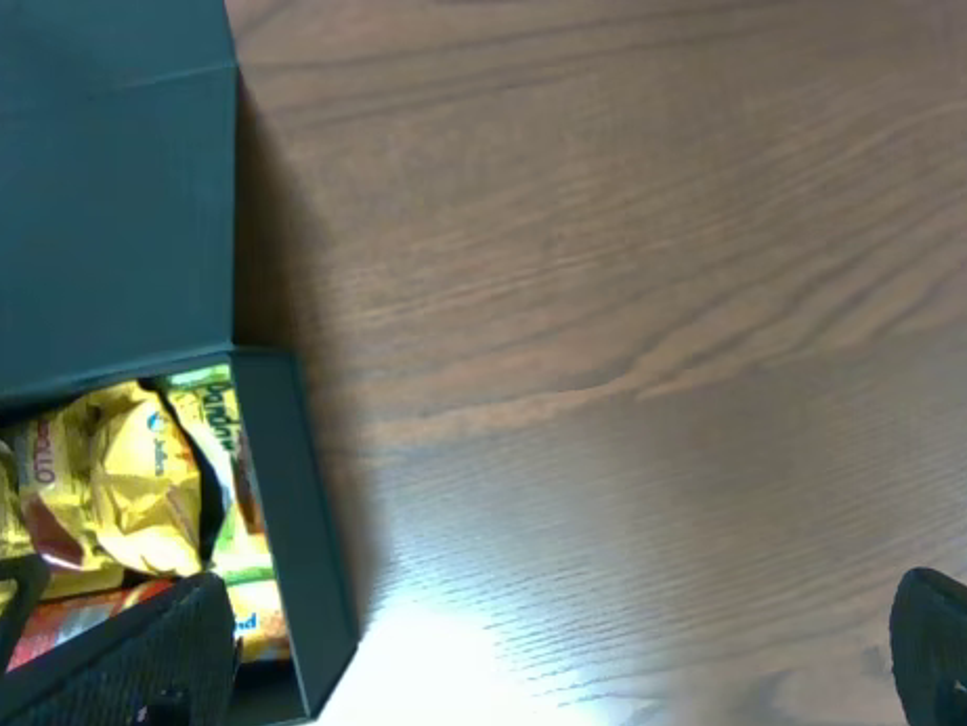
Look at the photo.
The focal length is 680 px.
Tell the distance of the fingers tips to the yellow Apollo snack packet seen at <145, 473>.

Around 13.3 inches.

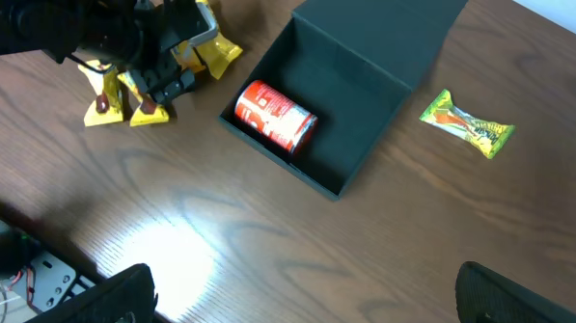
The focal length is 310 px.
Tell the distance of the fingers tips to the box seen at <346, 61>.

Around 16.2 inches.

